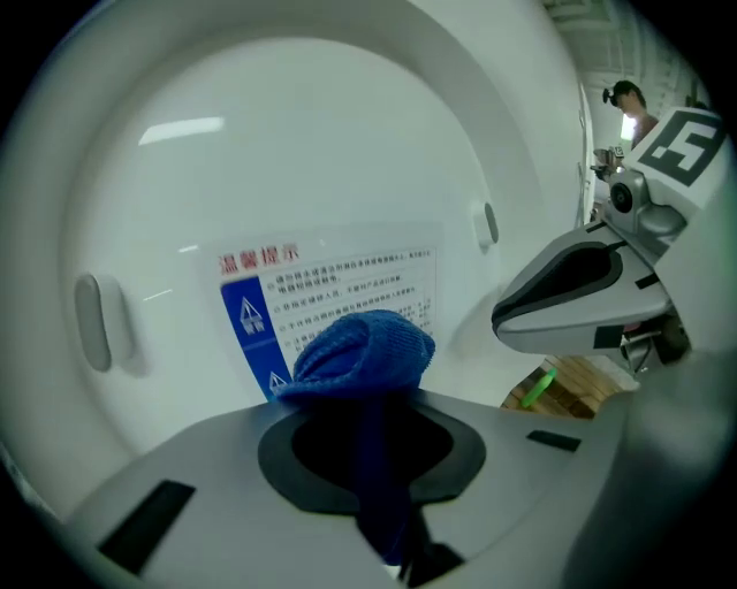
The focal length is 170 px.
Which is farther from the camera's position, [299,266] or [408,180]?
[408,180]

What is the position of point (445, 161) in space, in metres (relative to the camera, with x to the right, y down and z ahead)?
(0.061, -0.108, 0.114)

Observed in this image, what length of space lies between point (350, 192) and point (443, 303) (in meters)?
0.117

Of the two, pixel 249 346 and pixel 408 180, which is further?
pixel 408 180

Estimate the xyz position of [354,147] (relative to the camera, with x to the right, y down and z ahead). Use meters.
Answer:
(-0.008, -0.082, 0.080)

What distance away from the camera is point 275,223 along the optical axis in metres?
0.071

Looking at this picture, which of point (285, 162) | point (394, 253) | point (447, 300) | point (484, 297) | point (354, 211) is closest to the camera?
point (285, 162)

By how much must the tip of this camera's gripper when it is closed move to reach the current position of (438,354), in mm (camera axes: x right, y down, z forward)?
(61, 7, 54)

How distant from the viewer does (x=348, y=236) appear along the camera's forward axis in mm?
91

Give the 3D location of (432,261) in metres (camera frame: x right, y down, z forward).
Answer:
(0.049, -0.026, 0.129)

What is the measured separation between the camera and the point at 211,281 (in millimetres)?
61

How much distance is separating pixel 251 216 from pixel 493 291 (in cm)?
24.7

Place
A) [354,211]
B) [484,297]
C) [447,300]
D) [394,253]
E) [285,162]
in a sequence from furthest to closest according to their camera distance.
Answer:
1. [484,297]
2. [447,300]
3. [394,253]
4. [354,211]
5. [285,162]

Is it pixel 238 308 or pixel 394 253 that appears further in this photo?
pixel 394 253

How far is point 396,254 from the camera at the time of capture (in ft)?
0.364

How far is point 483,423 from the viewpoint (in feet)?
0.155

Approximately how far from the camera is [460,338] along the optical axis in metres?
0.179

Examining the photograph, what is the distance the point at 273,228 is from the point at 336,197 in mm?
36

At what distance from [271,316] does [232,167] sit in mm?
72

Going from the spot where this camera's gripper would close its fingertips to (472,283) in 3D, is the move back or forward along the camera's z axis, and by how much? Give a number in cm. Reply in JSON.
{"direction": "forward", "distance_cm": 5.5}

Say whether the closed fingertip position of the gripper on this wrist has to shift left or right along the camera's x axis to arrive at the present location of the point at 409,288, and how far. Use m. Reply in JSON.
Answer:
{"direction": "right", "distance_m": 0.021}

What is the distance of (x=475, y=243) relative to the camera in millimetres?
153

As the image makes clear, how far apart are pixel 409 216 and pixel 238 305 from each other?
4.39 inches

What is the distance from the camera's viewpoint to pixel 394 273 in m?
0.114

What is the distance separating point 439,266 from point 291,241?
0.110 metres

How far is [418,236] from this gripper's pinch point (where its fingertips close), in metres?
0.099

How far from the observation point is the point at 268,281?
75 mm
